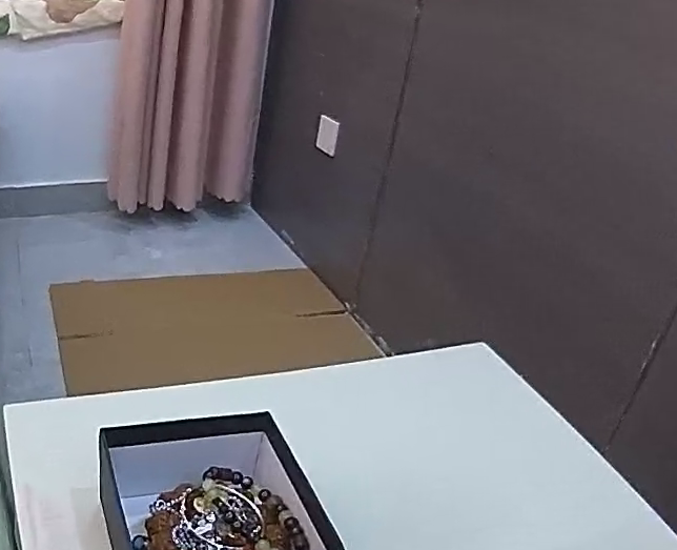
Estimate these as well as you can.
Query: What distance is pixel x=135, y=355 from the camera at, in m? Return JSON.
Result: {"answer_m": 1.264}
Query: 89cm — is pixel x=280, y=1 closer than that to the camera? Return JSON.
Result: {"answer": false}
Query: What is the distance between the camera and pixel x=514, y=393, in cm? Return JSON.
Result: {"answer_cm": 56.3}
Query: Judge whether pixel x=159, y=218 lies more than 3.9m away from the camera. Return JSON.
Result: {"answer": false}
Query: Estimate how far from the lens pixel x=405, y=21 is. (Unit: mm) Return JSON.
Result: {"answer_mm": 1323}
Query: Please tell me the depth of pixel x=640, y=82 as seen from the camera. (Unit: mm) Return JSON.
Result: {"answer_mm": 837}
